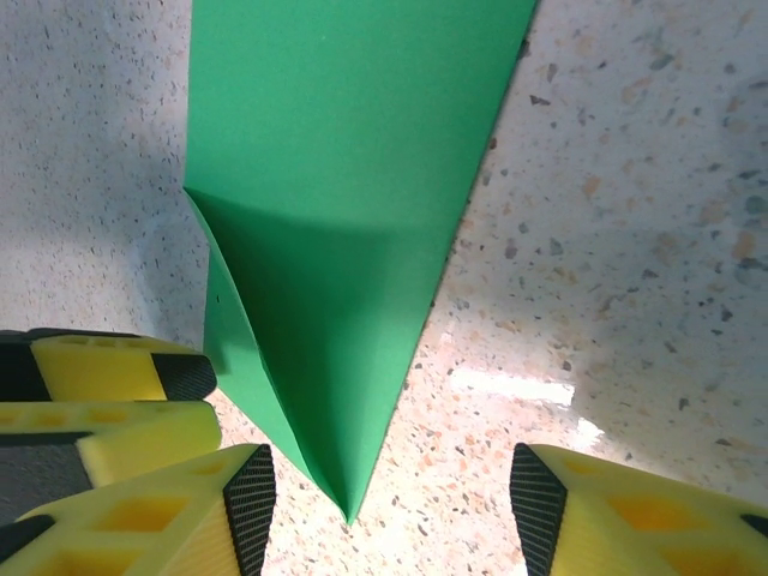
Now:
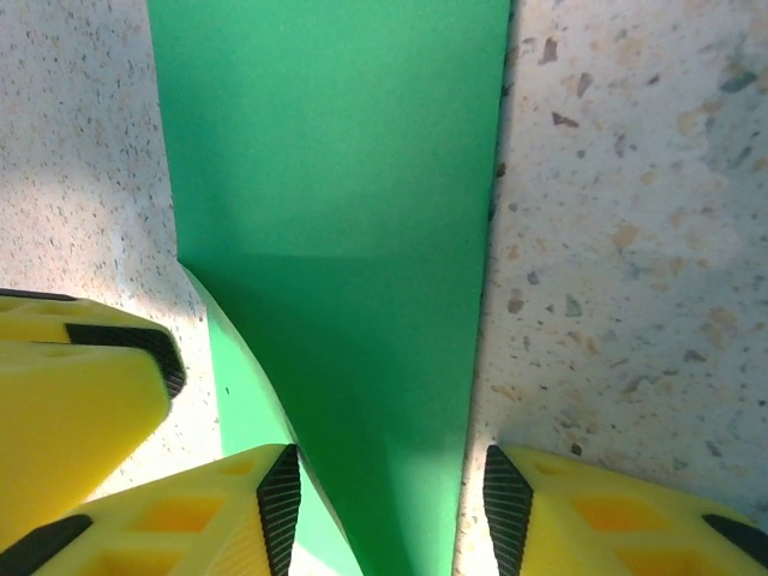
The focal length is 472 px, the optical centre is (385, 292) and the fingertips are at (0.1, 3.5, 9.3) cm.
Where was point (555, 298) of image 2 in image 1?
[541, 242]
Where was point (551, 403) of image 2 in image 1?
[544, 330]
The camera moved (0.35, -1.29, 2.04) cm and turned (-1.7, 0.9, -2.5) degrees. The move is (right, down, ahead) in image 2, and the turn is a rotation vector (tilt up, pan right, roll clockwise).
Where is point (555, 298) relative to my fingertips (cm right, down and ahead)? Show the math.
In image 1: (541, 242)
Lens distortion: small
Corrected for the turn = (541, 242) rotated by (1.7, -0.9, 2.5) degrees = (536, 235)
Parallax in y = 235 - 298 = -63 px
Pixels from centre = 235 - 292 = -57 px
Depth = (focal length * move down - pixels from centre * move ahead) / parallax = (472 * (-1.29) - (-57) * 2.04) / (-63) = (-608.88 - (-116.28)) / (-63) = -492.6 / (-63) = 7.8 cm
Right of the camera = (x - centre x) * depth / focal length = (555 - 385) * 7.8 / 472 = 2.8 cm
Down from the camera = (y - centre y) * depth / focal length = (298 - 292) * 7.8 / 472 = 0.1 cm
Offset = (right, down, depth) - fingertips = (2.8, 0.1, 7.8) - (0.1, 3.5, 9.3) = (2.7, -3.4, -1.5) cm
If I closed now, would that point be between the fingertips? no
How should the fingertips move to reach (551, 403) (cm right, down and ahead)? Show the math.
In image 1: (544, 330)
Lens distortion: small
Corrected for the turn = (544, 330) rotated by (1.7, -0.9, 2.5) degrees = (534, 322)
Parallax in y = 322 - 403 = -81 px
Pixels from centre = 322 - 292 = 30 px
Depth = (focal length * move down - pixels from centre * move ahead) / parallax = (472 * (-1.29) - 30 * 2.04) / (-81) = (-608.88 - 61.2) / (-81) = -670.08 / (-81) = 8.3 cm
Right of the camera = (x - centre x) * depth / focal length = (551 - 385) * 8.3 / 472 = 2.9 cm
Down from the camera = (y - centre y) * depth / focal length = (403 - 292) * 8.3 / 472 = 2.0 cm
Offset = (right, down, depth) - fingertips = (2.9, 2.0, 8.3) - (0.1, 3.5, 9.3) = (2.8, -1.5, -1.0) cm
If I closed now, would that point be between the fingertips? maybe
